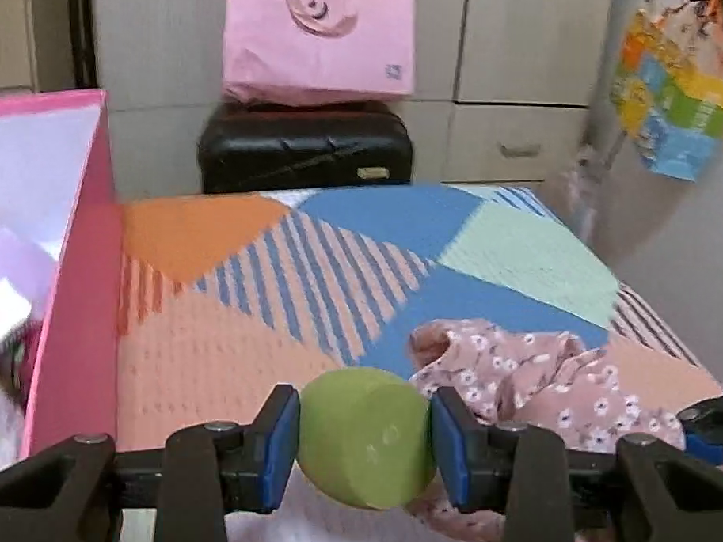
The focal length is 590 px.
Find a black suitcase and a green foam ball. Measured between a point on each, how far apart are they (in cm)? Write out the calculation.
Black suitcase: at (333, 146), depth: about 93.4 cm
Green foam ball: at (363, 422), depth: about 14.8 cm
Gap across the image: about 22.9 cm
Depth gap = 93.4 - 14.8 = 78.6 cm
Straight-line distance = sqrt(gap across the image^2 + depth gap^2) = sqrt(22.9^2 + 78.6^2) = 81.9 cm
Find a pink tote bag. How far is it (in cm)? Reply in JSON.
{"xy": [320, 25], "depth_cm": 92.0}
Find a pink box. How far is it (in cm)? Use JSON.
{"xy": [25, 164], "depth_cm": 33.6}
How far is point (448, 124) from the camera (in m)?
1.212
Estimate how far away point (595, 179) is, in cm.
125.4
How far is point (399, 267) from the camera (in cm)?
39.1
